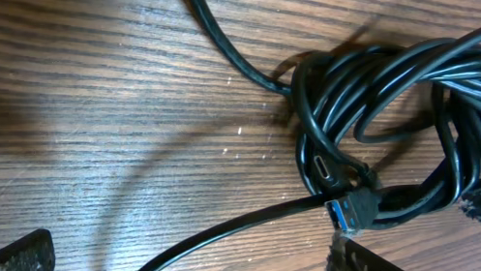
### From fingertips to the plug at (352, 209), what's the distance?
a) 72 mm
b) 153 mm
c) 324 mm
a

